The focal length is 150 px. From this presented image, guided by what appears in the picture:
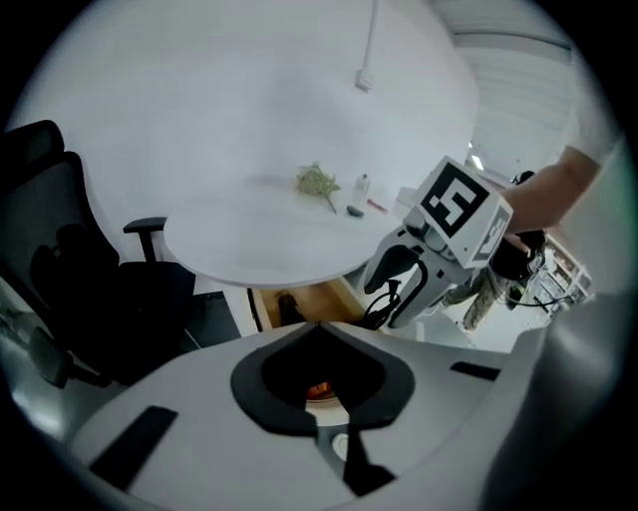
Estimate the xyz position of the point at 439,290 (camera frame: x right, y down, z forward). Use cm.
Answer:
(12.8, 4.0, 13.3)

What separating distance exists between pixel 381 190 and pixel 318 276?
37.98 inches

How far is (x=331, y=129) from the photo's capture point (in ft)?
1.920

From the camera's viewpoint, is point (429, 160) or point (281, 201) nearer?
point (281, 201)

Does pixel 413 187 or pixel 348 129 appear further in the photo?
pixel 413 187

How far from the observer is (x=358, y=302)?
1.179ft

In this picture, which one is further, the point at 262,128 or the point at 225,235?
the point at 262,128

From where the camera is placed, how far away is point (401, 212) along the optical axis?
0.748 meters

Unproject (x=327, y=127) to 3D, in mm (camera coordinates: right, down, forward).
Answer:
(40, -583, 573)

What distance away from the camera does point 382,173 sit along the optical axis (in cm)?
85.9

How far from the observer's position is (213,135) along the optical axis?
40.9 cm

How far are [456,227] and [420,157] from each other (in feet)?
4.253

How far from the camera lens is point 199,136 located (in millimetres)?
385

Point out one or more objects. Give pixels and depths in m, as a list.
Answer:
- red stick [377, 206]: 0.543 m
- green sprig [317, 184]: 0.501 m

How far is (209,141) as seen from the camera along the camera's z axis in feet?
1.358

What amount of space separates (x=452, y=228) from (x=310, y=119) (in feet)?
2.353

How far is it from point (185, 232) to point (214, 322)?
0.924 meters

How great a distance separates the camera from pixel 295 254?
0.765 ft
